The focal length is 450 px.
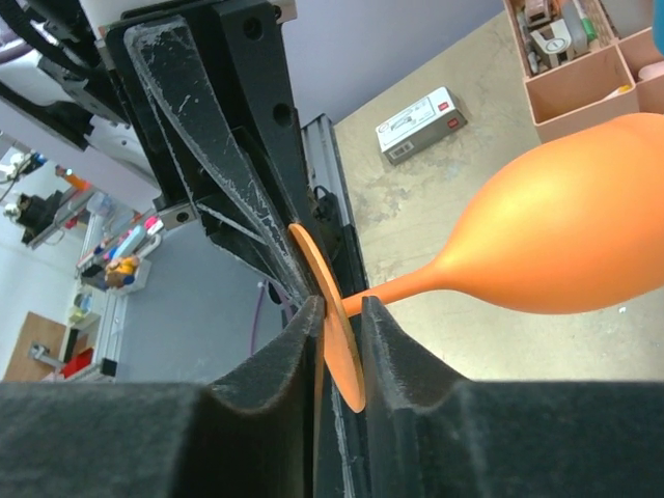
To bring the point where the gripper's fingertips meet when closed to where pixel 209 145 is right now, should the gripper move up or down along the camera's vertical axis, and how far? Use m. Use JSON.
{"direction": "up", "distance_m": 0.056}

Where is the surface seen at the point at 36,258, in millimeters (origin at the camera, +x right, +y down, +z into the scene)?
(-1768, 60, 2737)

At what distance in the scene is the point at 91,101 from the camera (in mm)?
296

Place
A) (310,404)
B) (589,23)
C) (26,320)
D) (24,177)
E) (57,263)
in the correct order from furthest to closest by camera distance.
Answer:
(57,263) > (26,320) > (24,177) > (589,23) > (310,404)

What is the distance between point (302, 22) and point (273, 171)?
0.573 meters

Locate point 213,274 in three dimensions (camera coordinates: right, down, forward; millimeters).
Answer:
(-198, 43, 759)

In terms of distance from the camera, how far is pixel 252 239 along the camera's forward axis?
20.6 cm

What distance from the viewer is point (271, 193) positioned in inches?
7.14

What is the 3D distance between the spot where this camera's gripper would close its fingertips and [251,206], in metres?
0.054

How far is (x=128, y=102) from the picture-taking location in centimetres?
17.9

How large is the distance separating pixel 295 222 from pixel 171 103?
2.45 inches

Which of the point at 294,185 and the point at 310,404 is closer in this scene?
the point at 310,404

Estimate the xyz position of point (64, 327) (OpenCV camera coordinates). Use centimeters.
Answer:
(-158.7, 46.6, 270.5)

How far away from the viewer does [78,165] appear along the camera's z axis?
0.961m

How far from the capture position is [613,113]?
39.1cm

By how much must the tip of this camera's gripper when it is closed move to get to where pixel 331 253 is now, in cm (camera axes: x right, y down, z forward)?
(-0.4, -1.1, 44.8)

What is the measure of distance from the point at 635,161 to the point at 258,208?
0.431 feet

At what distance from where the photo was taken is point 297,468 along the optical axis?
0.226 feet

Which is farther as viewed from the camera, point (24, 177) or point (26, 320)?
point (26, 320)

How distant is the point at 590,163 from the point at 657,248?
34mm

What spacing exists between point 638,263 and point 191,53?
0.168m

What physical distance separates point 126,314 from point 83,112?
484mm

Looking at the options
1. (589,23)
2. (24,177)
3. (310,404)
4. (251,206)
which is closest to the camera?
(310,404)

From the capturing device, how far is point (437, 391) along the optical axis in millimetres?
72

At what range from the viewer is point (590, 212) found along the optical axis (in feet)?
0.466

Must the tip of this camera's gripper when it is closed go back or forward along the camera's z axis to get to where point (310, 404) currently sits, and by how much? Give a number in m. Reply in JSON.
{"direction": "back", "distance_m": 0.058}

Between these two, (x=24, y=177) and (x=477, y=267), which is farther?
(x=24, y=177)
